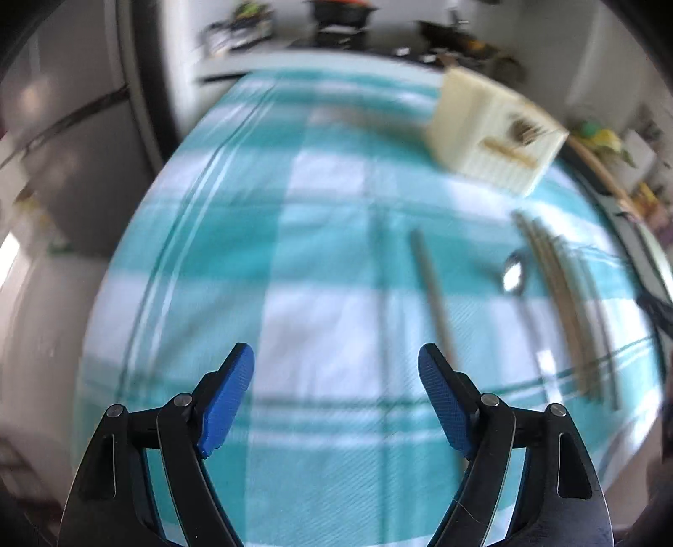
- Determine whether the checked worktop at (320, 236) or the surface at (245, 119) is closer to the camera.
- The checked worktop at (320, 236)
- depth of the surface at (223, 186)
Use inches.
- 9.2in
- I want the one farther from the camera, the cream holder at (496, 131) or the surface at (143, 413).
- The cream holder at (496, 131)
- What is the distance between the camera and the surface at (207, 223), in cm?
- 20.7cm
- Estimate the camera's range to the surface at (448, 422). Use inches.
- 2.9in
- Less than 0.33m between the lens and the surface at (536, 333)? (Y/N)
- Y
